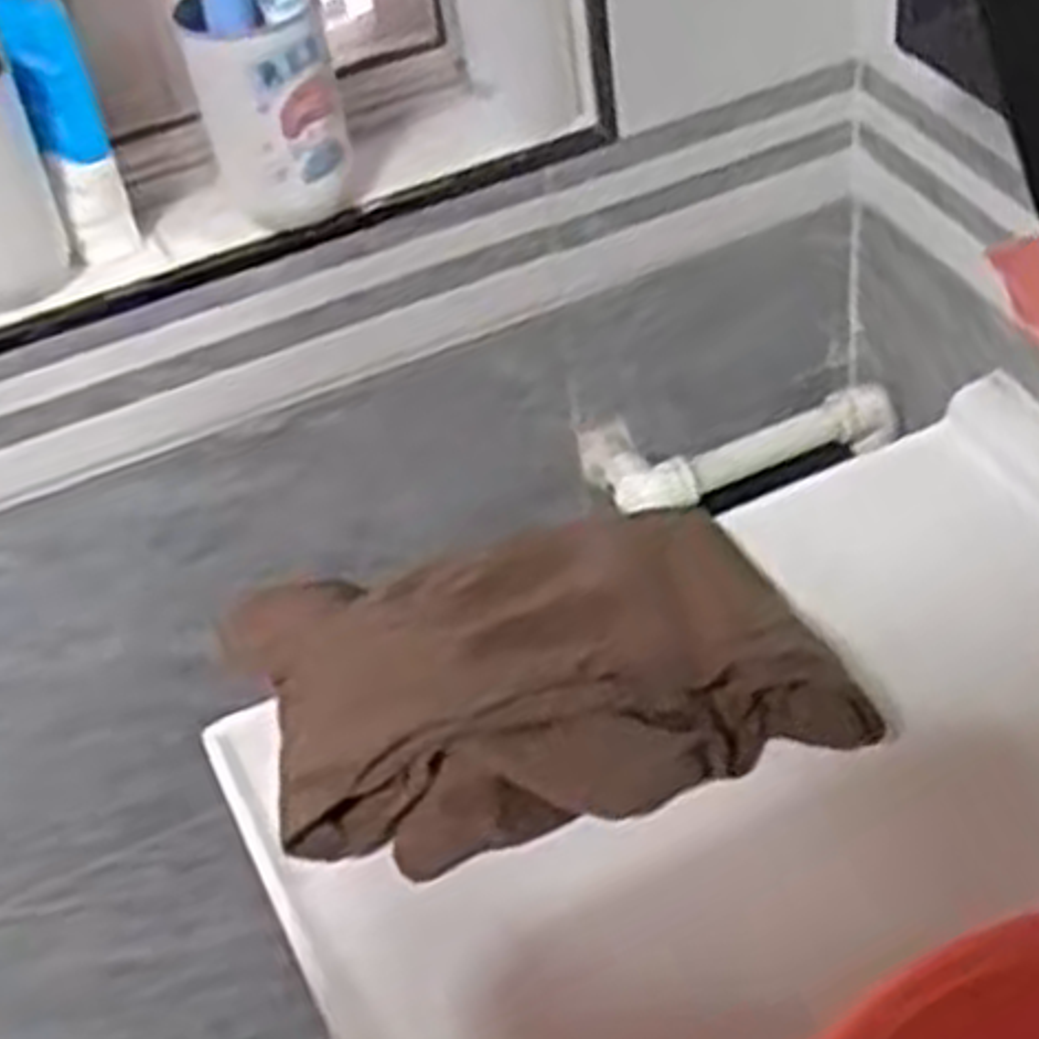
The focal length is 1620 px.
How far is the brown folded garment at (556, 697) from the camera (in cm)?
83.2
